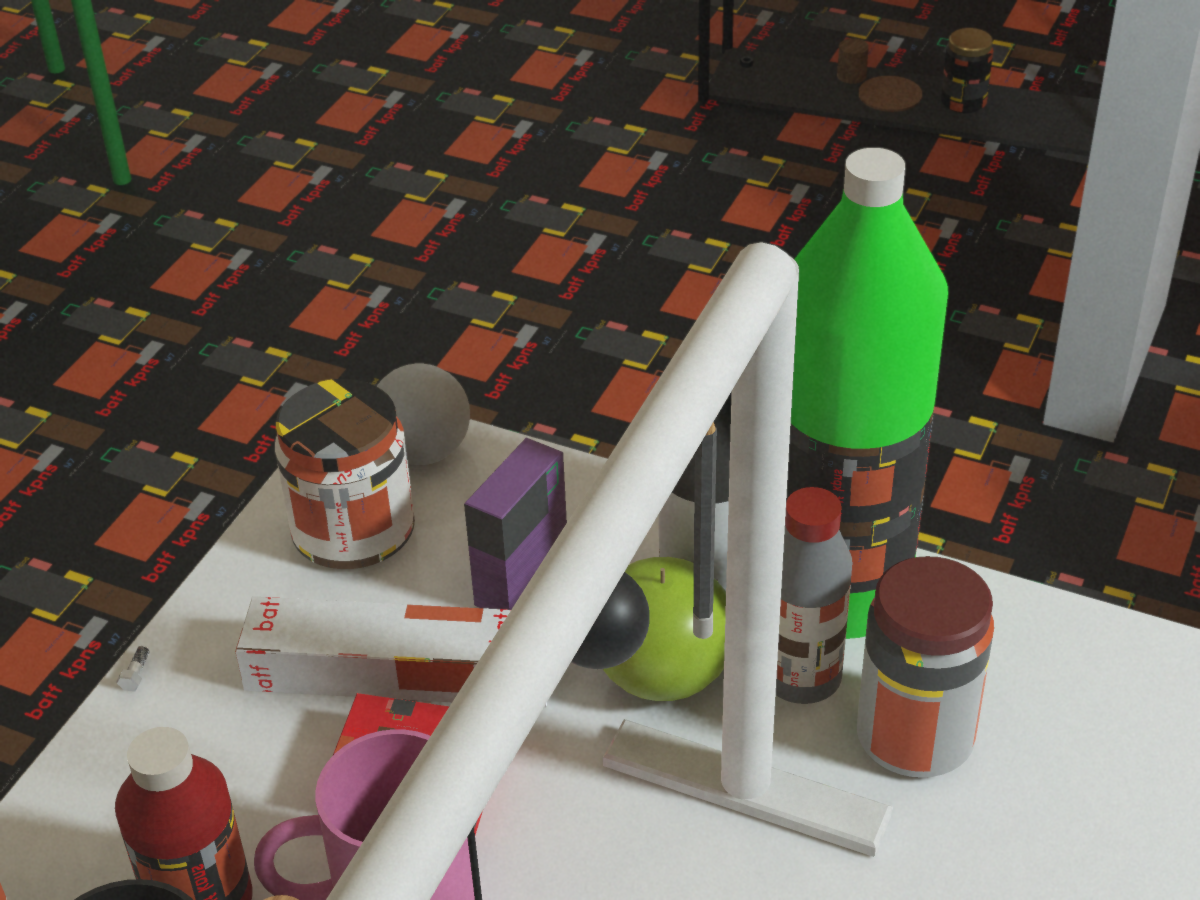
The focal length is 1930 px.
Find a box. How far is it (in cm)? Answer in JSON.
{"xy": [362, 647], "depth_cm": 111.5}
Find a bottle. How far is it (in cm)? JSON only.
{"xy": [180, 820], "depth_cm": 95.4}
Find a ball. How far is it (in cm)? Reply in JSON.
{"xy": [428, 411], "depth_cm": 123.7}
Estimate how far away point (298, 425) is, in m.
1.16
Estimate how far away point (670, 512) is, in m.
1.12
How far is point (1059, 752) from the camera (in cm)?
109.1
